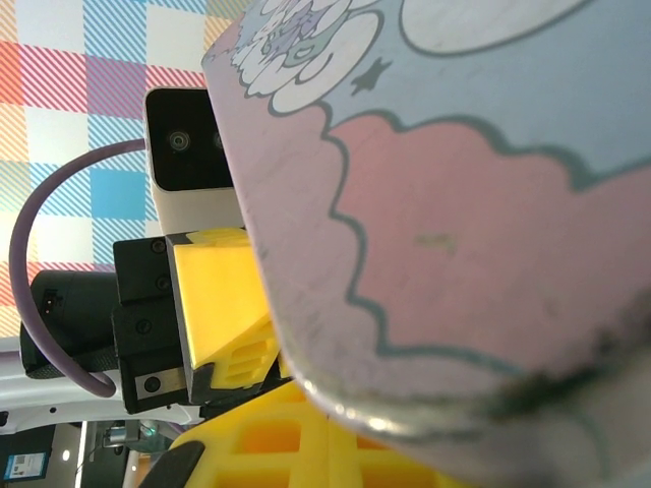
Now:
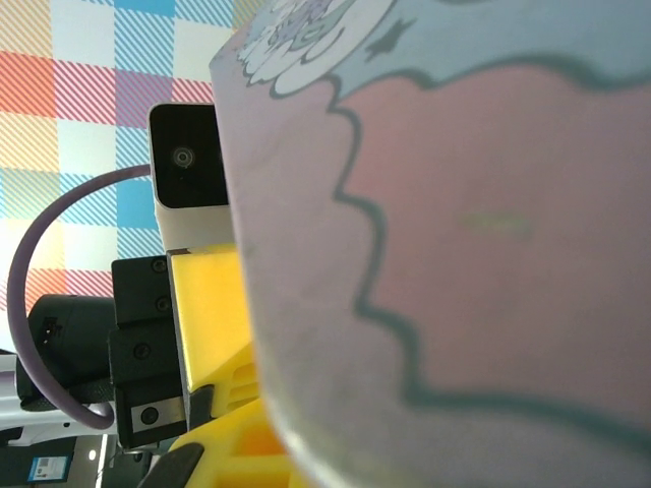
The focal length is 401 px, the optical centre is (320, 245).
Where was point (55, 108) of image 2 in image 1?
[22, 95]
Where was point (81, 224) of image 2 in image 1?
[54, 215]
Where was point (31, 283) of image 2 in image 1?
[1, 276]
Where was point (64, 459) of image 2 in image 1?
[42, 455]
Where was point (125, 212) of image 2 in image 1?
[100, 203]
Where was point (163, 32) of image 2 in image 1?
[134, 17]
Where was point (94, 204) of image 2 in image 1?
[67, 195]
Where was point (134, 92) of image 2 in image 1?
[106, 78]
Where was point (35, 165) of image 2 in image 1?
[3, 154]
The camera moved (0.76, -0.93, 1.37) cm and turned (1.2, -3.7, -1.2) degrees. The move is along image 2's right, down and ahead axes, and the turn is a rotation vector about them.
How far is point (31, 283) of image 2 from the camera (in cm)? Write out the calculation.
Same point in image 1: (1, 276)
Lens distortion: small
Corrected for the turn = (1, 276) rotated by (-1.2, 3.7, 1.2) degrees = (40, 277)
Shift in x = 40 - 31 = 9 px, too small to triangulate
Estimated depth: about 70.2 cm
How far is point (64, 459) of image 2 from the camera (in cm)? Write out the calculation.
Same point in image 1: (42, 455)
Lens distortion: small
Corrected for the turn = (42, 455) rotated by (-1.2, 3.7, 1.2) degrees = (72, 451)
Shift in x = 72 - 64 = 8 px, too small to triangulate
Estimated depth: about 88.2 cm
